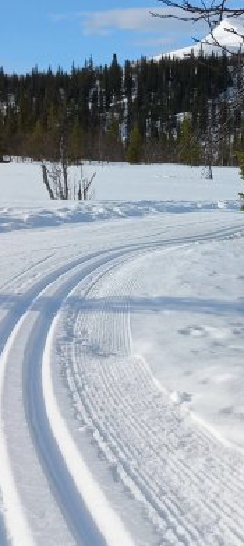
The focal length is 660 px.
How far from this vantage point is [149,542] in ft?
8.85

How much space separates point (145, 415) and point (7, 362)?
5.00 feet

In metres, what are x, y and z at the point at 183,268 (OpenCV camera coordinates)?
(0.97, -0.06, 10.64)

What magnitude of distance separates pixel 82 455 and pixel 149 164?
7345 centimetres

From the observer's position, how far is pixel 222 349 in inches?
235

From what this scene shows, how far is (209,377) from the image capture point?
5065mm

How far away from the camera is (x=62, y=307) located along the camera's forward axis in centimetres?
752

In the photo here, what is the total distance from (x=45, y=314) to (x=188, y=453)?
368 cm

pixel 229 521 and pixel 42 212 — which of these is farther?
pixel 42 212

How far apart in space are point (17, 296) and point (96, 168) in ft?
198

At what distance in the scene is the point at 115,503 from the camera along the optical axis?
3.05 meters

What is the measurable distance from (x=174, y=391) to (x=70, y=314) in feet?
8.57

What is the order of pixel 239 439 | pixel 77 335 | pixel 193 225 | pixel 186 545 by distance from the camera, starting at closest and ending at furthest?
pixel 186 545, pixel 239 439, pixel 77 335, pixel 193 225

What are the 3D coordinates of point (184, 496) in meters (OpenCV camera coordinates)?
(0.31, 1.09, 3.15)

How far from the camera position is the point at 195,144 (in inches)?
155

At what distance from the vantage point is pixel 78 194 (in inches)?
1586

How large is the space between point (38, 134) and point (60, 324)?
234 ft

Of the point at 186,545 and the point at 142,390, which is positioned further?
the point at 142,390

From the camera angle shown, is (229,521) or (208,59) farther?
(208,59)

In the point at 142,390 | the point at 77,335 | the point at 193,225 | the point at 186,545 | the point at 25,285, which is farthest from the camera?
the point at 193,225

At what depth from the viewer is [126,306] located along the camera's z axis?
7752mm

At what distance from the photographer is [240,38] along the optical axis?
3.40 m

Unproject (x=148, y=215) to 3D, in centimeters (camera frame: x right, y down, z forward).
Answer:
(101, -216, 2586)
